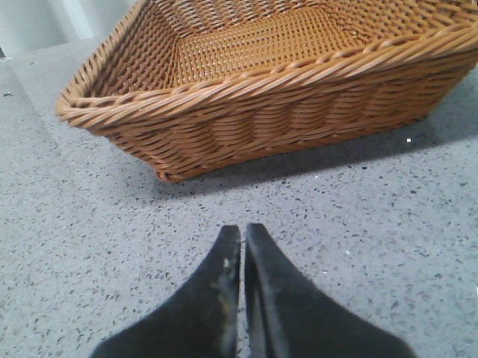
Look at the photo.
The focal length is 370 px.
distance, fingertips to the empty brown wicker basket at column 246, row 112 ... 9.0 centimetres.
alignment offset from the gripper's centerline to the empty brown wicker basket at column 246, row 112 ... Right: 0.5 centimetres; up: 3.2 centimetres.
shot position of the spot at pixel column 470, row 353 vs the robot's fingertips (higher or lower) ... Lower.
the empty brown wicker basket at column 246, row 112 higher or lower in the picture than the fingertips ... Higher.
